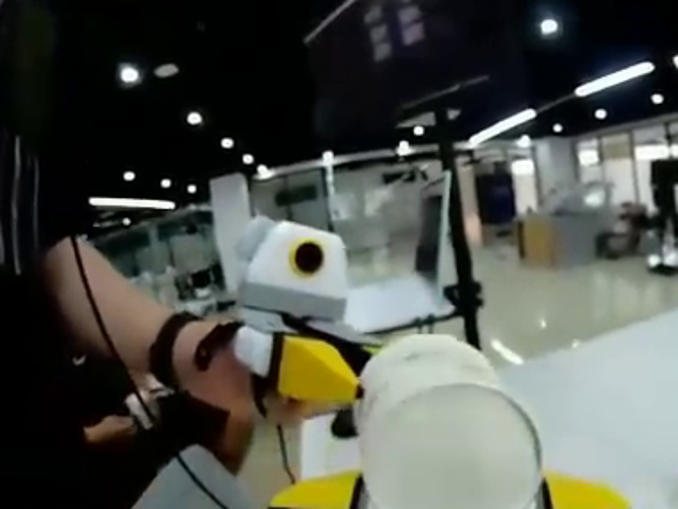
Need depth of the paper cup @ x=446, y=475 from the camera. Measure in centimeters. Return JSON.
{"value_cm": 8.6}

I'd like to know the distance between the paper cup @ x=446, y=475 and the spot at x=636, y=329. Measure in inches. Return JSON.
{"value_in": 35.1}

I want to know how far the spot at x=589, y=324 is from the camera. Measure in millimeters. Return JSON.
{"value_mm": 2742}

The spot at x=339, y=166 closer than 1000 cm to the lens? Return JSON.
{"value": true}

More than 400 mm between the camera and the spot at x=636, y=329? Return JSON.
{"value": true}

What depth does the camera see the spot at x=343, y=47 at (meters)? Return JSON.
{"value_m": 0.802}

